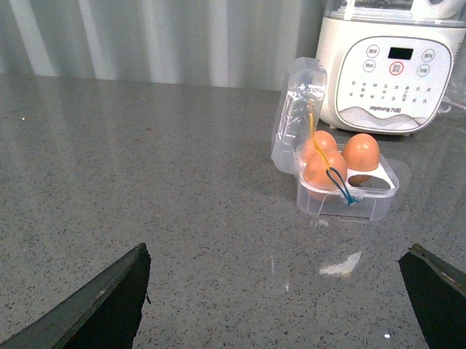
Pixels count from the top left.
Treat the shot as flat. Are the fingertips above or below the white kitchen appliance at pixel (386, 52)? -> In the shot, the fingertips are below the white kitchen appliance at pixel (386, 52).
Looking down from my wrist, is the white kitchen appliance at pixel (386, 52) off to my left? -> no
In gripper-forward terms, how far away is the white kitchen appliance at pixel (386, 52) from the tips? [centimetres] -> About 39.5 cm, forward only.
